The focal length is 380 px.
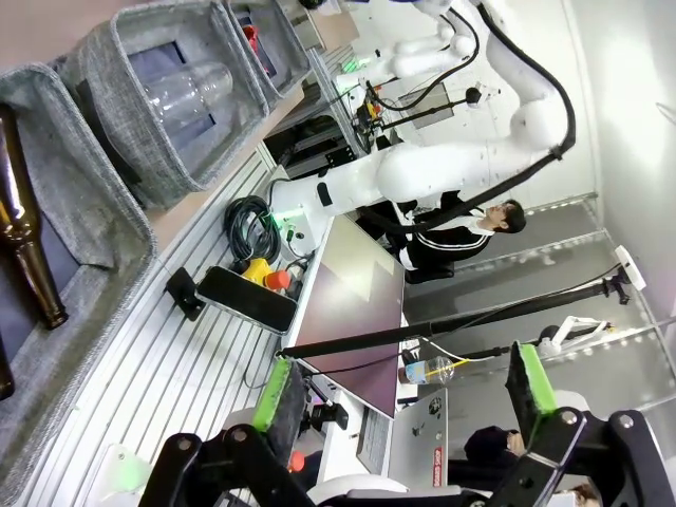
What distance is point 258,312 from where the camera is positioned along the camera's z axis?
23.41 inches

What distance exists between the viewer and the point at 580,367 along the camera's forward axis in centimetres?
225.9

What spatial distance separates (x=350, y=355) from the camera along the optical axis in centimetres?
91.7

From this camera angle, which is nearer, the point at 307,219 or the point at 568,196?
the point at 307,219

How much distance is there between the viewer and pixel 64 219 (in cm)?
30.2

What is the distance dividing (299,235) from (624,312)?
2.716 meters

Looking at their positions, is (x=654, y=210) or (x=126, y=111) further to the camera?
(x=654, y=210)

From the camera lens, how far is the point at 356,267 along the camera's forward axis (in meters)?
1.126

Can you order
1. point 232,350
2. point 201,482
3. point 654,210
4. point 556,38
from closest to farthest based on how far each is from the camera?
point 201,482
point 232,350
point 654,210
point 556,38

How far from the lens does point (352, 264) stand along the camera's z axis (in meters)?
1.116

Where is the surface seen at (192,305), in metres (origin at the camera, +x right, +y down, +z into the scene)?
(-0.251, 0.080, 0.626)

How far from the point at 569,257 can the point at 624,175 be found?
0.918 meters

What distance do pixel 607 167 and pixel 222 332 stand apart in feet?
11.597

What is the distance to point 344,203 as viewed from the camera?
894mm

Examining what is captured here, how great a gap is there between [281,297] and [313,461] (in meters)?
0.373

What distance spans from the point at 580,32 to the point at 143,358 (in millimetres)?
3742

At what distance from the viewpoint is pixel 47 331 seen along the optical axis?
26.6cm

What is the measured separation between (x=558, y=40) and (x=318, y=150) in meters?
2.372

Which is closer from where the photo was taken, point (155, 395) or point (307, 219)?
point (155, 395)

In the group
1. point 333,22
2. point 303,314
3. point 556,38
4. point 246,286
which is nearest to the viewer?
point 246,286

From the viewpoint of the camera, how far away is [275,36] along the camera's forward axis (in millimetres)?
789

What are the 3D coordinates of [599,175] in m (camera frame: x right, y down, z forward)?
(2.497, -0.796, 3.006)

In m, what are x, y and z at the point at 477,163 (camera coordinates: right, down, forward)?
(0.278, -0.191, 0.711)
